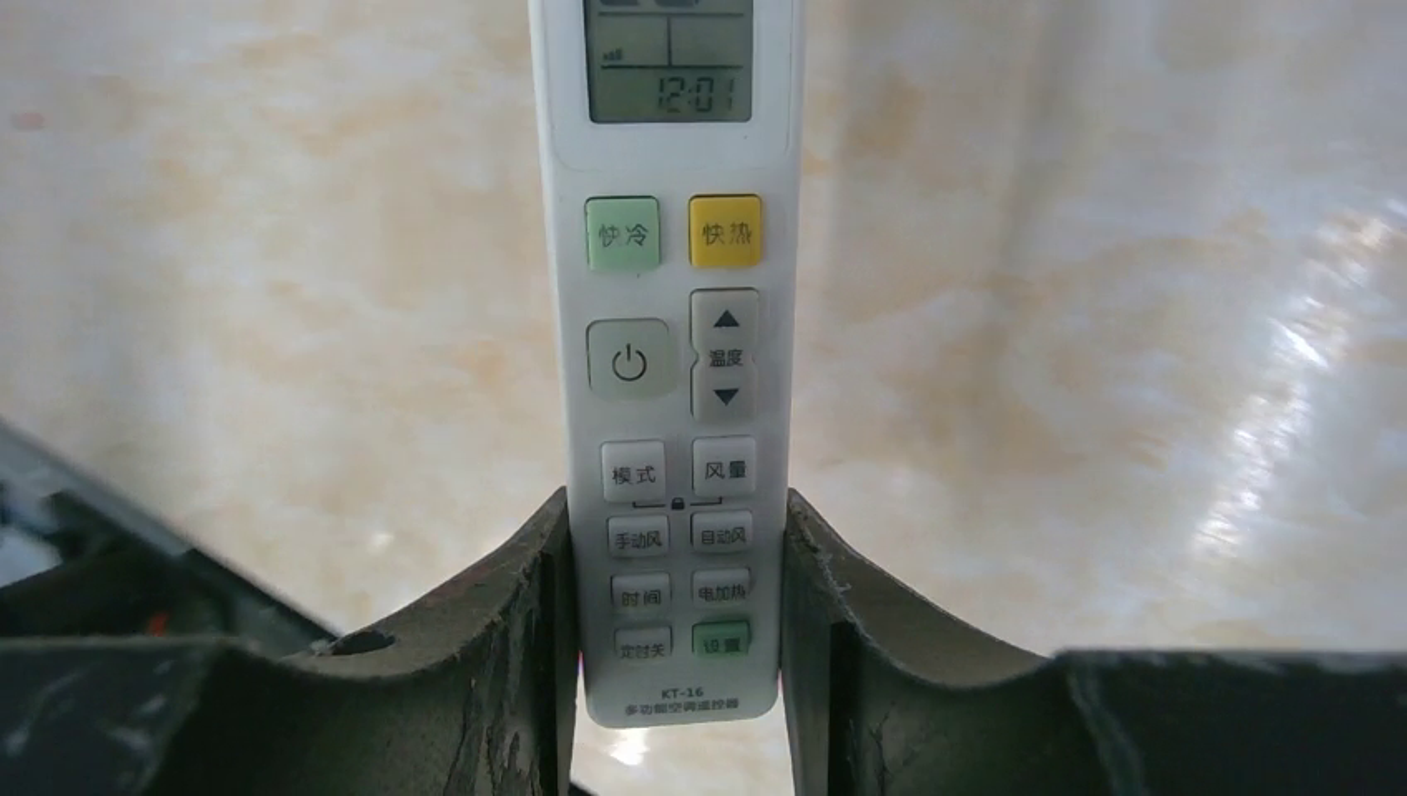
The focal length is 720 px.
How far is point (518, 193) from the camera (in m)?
0.23
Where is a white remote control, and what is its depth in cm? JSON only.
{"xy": [666, 73], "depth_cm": 9.4}
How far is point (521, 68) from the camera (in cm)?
21.7
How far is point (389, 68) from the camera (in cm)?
24.2
